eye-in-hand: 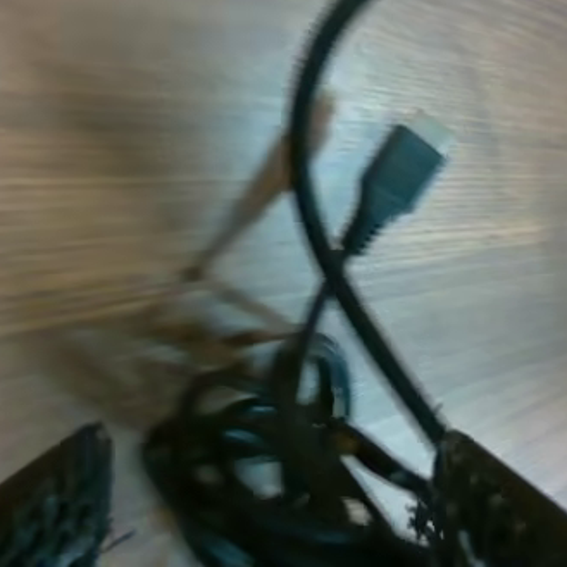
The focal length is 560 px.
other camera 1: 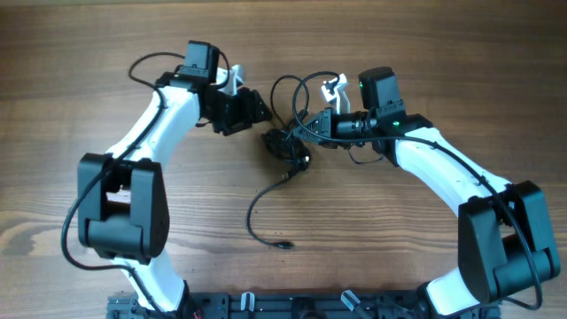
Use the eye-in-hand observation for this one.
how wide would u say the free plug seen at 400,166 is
Roughly 20 mm
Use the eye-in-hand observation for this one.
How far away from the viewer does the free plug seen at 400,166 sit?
Roughly 176 mm
